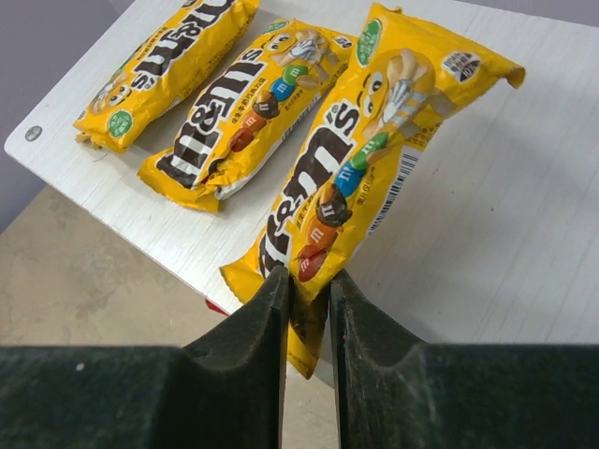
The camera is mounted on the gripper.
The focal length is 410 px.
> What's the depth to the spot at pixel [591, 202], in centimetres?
15 centimetres
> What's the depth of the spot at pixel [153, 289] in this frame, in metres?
0.61 metres
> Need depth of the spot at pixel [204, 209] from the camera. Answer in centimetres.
19 centimetres
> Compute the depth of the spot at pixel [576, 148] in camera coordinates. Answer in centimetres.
16 centimetres
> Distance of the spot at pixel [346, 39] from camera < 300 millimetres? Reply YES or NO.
YES
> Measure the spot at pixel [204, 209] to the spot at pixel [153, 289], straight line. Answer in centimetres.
47 centimetres
